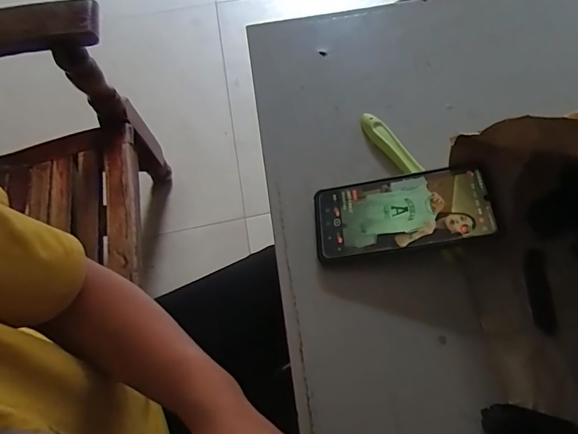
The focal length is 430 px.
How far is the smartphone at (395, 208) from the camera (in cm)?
41.4
